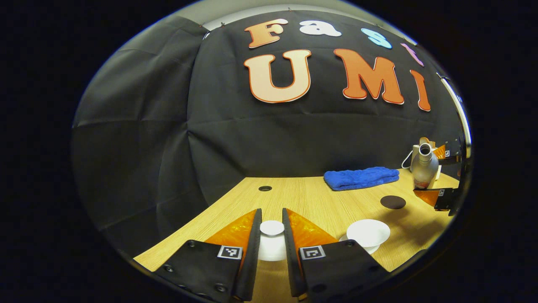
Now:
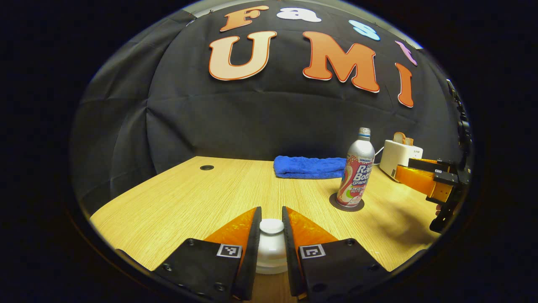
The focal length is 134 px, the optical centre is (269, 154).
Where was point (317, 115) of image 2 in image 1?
[358, 132]
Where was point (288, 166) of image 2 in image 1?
[341, 180]
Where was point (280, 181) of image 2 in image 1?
[337, 194]
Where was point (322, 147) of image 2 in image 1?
[364, 160]
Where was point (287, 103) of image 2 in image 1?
[333, 123]
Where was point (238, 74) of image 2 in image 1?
[285, 97]
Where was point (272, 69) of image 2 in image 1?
[315, 90]
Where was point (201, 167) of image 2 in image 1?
[259, 188]
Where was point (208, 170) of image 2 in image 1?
[268, 191]
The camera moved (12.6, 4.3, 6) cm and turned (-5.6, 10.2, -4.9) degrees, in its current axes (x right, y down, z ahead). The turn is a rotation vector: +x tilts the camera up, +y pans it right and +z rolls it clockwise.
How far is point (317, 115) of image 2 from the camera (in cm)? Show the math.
Match in image 1: (358, 132)
Lens distortion: too large to triangulate
Depth: about 50.2 cm
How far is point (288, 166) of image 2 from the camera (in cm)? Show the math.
Match in image 1: (341, 180)
Lens distortion: too large to triangulate
Depth: about 47.9 cm
